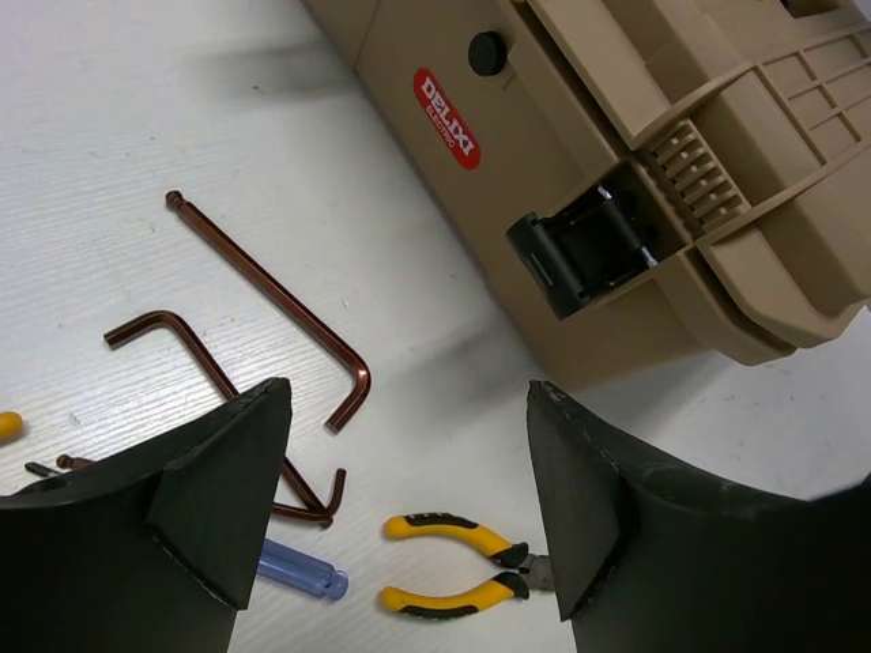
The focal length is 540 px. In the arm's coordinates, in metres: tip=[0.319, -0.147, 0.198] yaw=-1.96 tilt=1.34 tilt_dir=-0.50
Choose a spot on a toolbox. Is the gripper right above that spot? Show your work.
Toolbox: at (648, 166)
Going straight down, the gripper lands at: (283, 485)
Error right in the picture ≈ 0.123 m
Error up in the picture ≈ 0.130 m
Picture right, in the arm's axes = (cos(yaw), sin(yaw)) = (cos(-1.96), sin(-1.96)) = (-0.379, -0.925)
Picture up, in the arm's axes = (-sin(yaw), cos(yaw)) = (0.925, -0.379)
Move = error right · picture right + error up · picture up = 0.123 · (-0.379, -0.925) + 0.130 · (0.925, -0.379) = (0.074, -0.163) m
Target = tip + move = (0.319, -0.147) + (0.074, -0.163) = (0.393, -0.310) m
Length of the move = √(0.074² + (-0.163)²) = 0.179 m
Lined up (within 0.02 m)? 0.179 ≥ 0.02, so no
